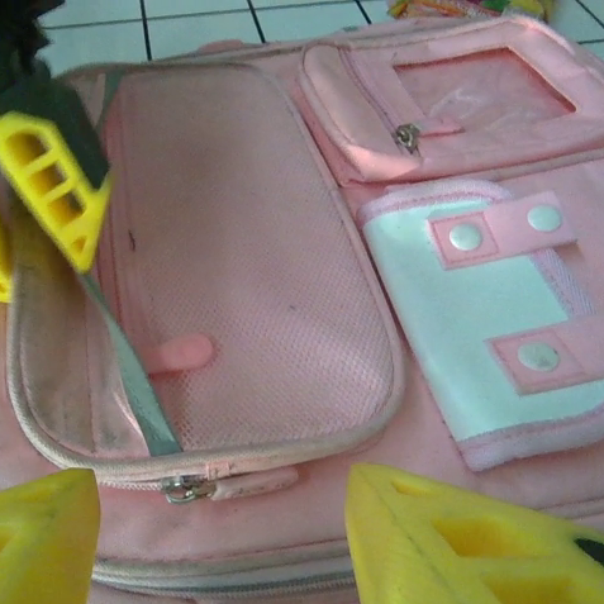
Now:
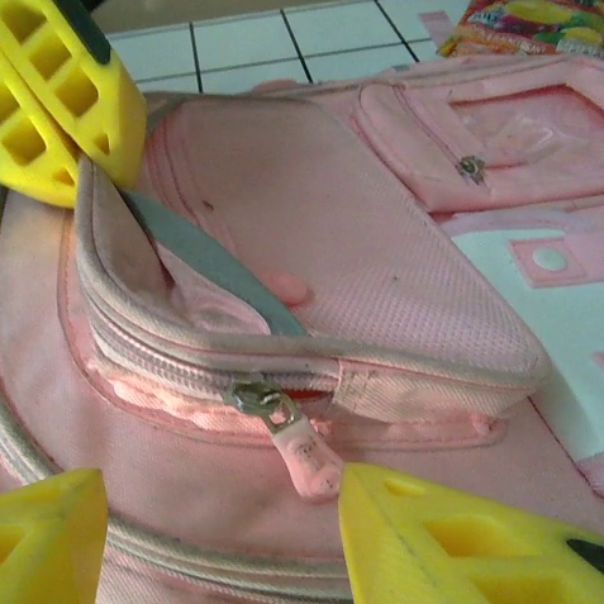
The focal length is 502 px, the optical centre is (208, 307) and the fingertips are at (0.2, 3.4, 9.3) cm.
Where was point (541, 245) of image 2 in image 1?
[460, 221]
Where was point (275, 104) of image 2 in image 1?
[218, 70]
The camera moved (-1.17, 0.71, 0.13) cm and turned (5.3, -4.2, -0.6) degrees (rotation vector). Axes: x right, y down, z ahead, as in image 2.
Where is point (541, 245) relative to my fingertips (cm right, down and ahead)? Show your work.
Same point in image 1: (460, 221)
Lens distortion: too large to triangulate
Estimated depth ≈ 21.0 cm
Right of the camera ≈ 14.1 cm
Down from the camera ≈ -2.7 cm
From the fingertips = (right, down, depth) − fingertips = (14.1, -2.7, 21.0) − (0.2, 3.4, 9.3) = (13.9, -6.1, 11.7) cm
If I closed now, would that point be between the fingertips? no
